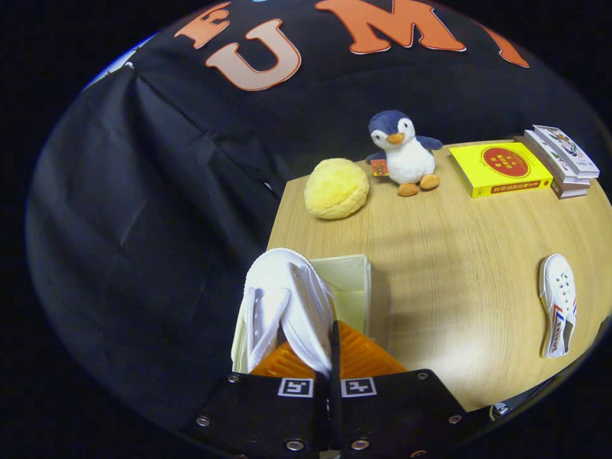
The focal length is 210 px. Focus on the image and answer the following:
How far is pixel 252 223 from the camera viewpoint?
104.5 centimetres

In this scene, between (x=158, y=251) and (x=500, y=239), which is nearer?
(x=500, y=239)

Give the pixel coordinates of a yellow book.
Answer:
[498, 167]

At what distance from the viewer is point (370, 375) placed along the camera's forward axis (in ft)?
0.227

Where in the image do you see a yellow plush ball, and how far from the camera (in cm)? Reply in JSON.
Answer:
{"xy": [336, 188], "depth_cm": 44.6}

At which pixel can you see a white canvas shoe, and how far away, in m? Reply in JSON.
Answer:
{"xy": [285, 306], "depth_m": 0.121}

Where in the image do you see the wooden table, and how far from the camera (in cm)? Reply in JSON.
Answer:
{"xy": [460, 268], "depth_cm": 30.2}

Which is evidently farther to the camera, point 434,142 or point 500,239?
point 434,142

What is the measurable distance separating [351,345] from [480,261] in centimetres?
35.0

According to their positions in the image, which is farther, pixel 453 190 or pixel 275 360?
pixel 453 190

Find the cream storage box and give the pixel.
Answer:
(352, 280)

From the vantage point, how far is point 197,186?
0.814 m

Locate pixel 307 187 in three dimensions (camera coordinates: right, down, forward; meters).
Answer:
(0.003, -0.116, 0.497)

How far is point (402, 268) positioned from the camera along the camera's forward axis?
1.197 ft

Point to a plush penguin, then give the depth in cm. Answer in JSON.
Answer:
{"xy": [403, 153], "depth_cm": 39.7}

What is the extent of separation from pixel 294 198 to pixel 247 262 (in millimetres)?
562

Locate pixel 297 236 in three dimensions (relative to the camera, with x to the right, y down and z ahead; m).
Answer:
(-0.024, 0.021, 0.566)

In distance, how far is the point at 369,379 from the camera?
60mm

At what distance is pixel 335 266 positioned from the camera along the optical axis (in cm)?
28.8

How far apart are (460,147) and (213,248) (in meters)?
1.025

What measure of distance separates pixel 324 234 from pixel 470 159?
44.5 centimetres

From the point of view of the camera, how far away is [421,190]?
0.449 metres

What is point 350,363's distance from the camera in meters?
0.083
